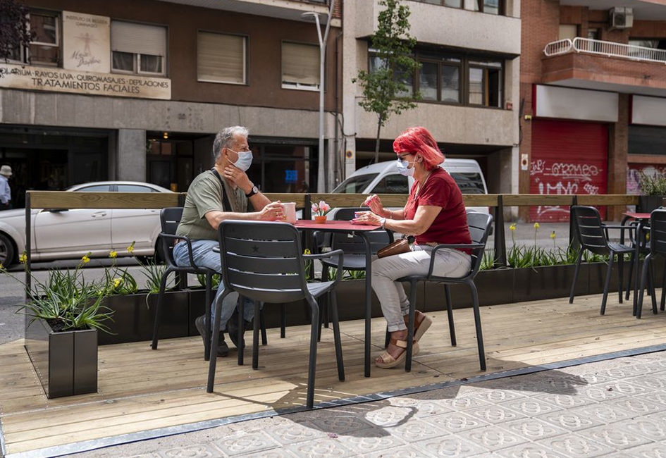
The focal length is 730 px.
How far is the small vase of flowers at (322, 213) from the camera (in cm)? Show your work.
Opposite edges: (321, 200), (321, 223)
Actual size ~ 16.3 cm
Size in pixels = 223 - 200 = 23 px
Distance from the camera = focal length * actual size / size in pixels = 730 * 16.3 / 23 = 517.3 cm
